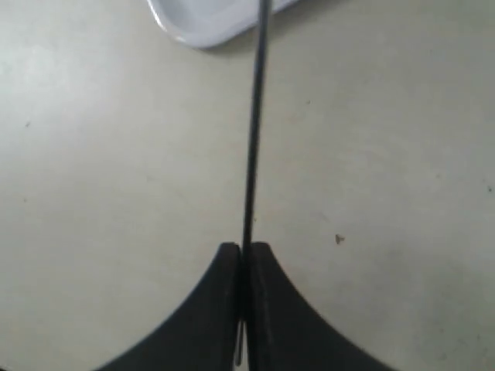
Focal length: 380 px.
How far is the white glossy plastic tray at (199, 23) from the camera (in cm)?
22.2
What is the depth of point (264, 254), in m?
0.11
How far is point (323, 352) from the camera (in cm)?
6.4
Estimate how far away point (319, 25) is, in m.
0.20
